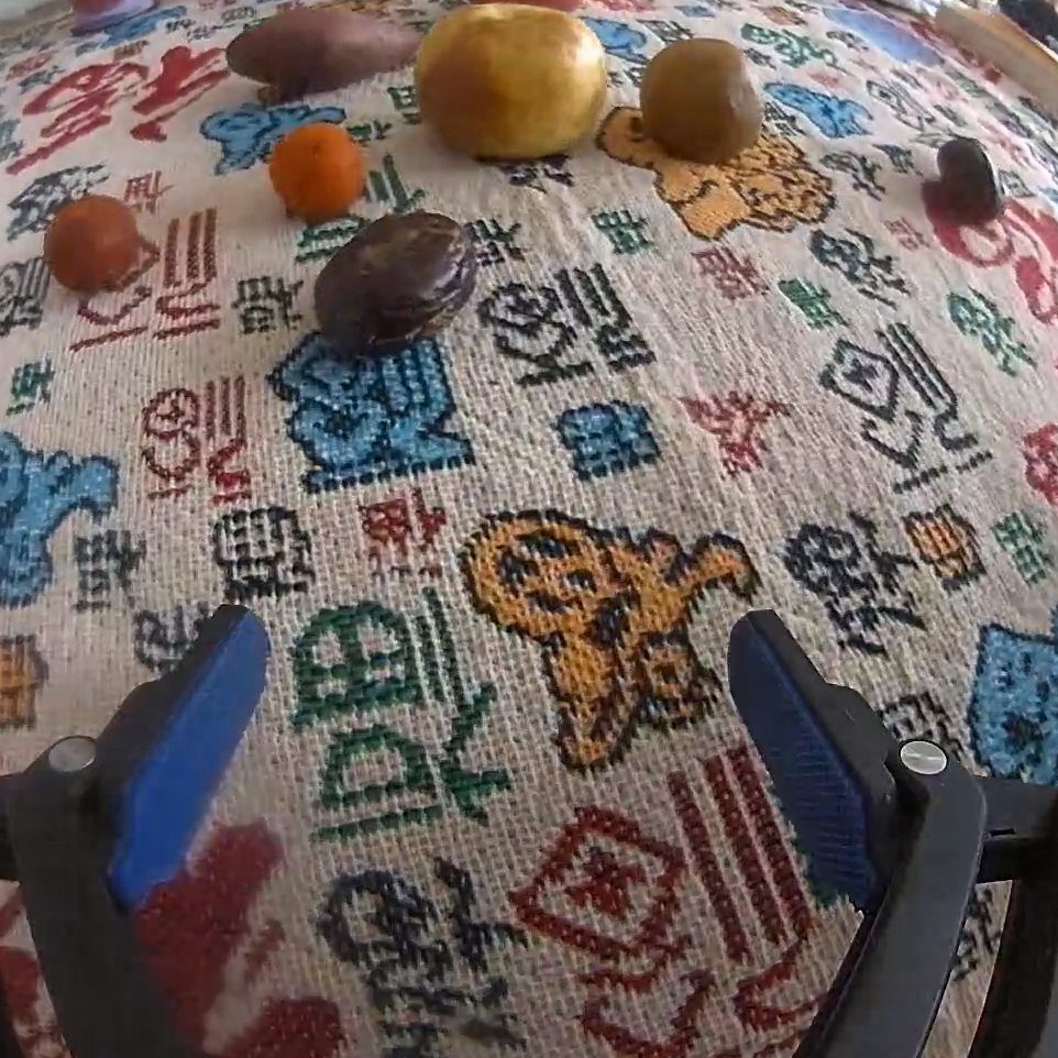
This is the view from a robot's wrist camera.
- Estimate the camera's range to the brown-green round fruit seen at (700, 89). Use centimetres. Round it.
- About 21 centimetres.
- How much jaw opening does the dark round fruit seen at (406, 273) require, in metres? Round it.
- 0.04 metres or so.
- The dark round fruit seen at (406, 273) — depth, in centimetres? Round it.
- Estimated at 15 centimetres.
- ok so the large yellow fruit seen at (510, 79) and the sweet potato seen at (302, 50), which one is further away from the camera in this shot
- The sweet potato is the more distant one.
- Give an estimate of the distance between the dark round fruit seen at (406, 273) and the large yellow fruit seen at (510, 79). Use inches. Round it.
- They're about 3 inches apart.
